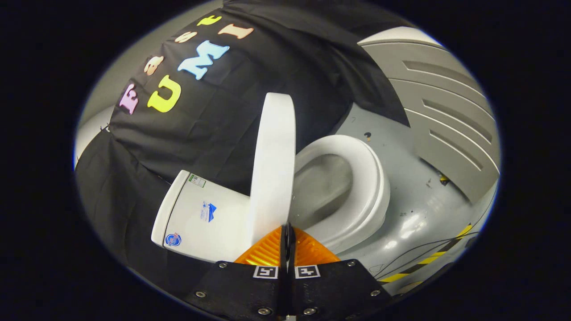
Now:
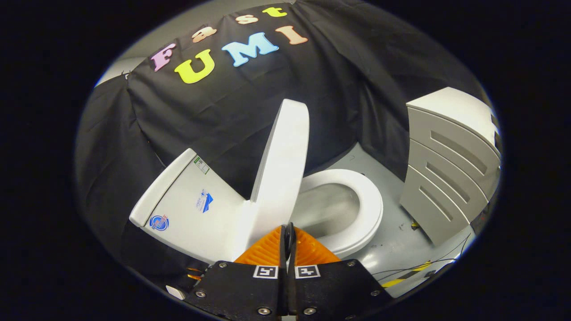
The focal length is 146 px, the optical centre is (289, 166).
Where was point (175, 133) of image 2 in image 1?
[178, 159]
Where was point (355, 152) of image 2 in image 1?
[355, 113]
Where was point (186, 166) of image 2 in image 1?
[182, 187]
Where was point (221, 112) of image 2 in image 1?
[207, 124]
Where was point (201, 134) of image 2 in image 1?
[200, 149]
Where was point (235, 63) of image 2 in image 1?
[197, 76]
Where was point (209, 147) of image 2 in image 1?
[212, 160]
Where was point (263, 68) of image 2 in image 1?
[225, 69]
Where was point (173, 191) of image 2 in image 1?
[177, 211]
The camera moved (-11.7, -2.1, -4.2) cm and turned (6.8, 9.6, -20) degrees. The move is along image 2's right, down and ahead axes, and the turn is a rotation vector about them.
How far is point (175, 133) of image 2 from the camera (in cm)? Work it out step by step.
In image 1: (178, 159)
Lens distortion: too large to triangulate
Estimated depth ≈ 82.2 cm
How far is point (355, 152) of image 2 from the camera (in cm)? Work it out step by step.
In image 1: (355, 113)
Lens distortion: too large to triangulate
Estimated depth ≈ 117.9 cm
